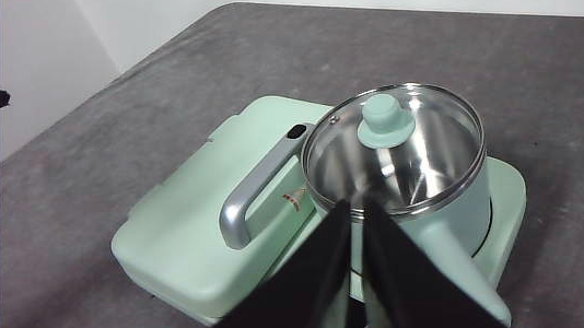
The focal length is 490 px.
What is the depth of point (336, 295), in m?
0.09
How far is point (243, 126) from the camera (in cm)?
58.6
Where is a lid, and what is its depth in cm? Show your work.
Position in the image: (403, 144)
Endpoints: (304, 174), (482, 130)
Size in the image = sqrt((482 - 304)^2 + (174 - 130)^2) = 183 px
True size ≈ 15.1 cm
Distance from the camera = focal length * true size / size in the image = 490 * 15.1 / 183 = 40.4 cm
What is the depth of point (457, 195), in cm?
36.8
